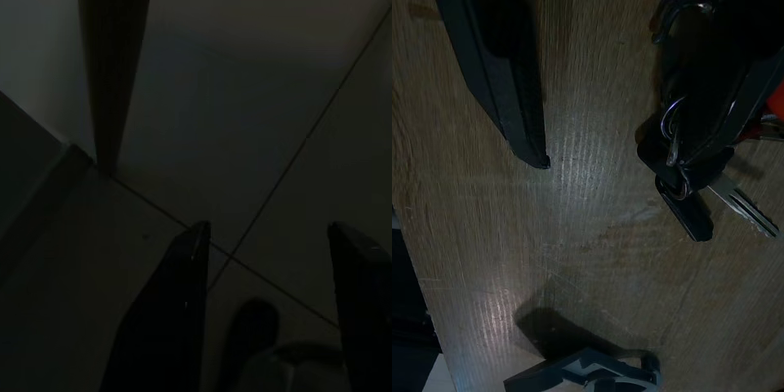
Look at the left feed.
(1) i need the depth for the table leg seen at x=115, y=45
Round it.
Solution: The photo places the table leg seen at x=115, y=45 at a depth of 31 cm.
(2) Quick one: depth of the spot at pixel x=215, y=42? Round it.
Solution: Measured from the camera, the spot at pixel x=215, y=42 is 70 cm away.
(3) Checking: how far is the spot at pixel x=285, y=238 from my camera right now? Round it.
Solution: From where the picture was taken, the spot at pixel x=285, y=238 is about 64 cm away.
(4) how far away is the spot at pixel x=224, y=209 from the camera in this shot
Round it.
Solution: The camera is separated from the spot at pixel x=224, y=209 by 65 cm.
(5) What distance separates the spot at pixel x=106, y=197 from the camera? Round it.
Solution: The distance between the lens and the spot at pixel x=106, y=197 is 66 cm.
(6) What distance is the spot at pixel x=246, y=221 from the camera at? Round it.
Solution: In this image, the depth of the spot at pixel x=246, y=221 is roughly 65 cm.
